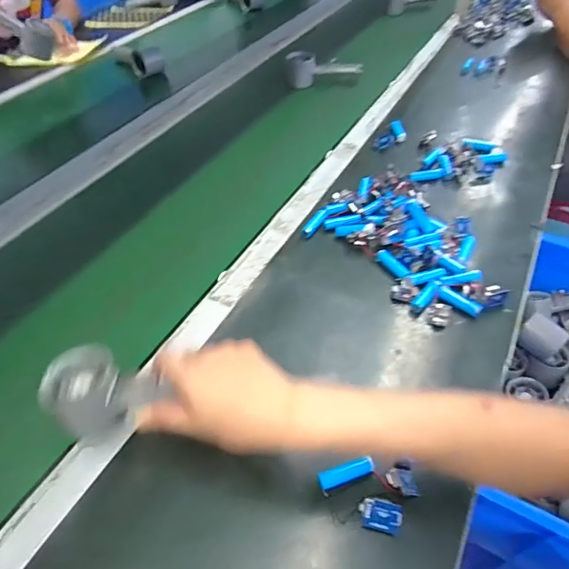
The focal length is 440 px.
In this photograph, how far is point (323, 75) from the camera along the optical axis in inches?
36.07

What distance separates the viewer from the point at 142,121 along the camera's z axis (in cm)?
82.0

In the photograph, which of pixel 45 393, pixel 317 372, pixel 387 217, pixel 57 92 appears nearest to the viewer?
pixel 45 393

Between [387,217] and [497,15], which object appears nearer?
[387,217]

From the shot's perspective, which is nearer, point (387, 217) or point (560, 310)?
point (387, 217)

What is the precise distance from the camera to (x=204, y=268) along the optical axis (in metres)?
0.577

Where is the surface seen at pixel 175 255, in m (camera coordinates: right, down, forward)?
(-0.140, -0.038, 0.572)

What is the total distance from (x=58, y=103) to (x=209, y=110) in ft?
1.440

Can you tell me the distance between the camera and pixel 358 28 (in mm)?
1137

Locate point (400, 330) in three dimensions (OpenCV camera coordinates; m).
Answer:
(0.137, 0.054, 0.525)

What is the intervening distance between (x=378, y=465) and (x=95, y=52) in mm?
1084

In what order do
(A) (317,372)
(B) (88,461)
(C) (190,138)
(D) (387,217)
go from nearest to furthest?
(B) (88,461) → (A) (317,372) → (D) (387,217) → (C) (190,138)

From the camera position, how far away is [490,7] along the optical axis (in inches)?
43.39

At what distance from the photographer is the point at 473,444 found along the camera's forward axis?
1.054 ft

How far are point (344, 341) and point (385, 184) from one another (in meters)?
0.257

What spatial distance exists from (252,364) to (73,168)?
0.544 m

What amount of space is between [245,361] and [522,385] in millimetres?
518

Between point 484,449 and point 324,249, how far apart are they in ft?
1.078

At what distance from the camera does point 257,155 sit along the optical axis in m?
0.755

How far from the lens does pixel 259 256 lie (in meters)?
0.586

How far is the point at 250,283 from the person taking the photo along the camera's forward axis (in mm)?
553

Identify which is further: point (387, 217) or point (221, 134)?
point (221, 134)

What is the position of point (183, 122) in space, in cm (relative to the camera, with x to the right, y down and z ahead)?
(-18.7, -30.0, 81.9)
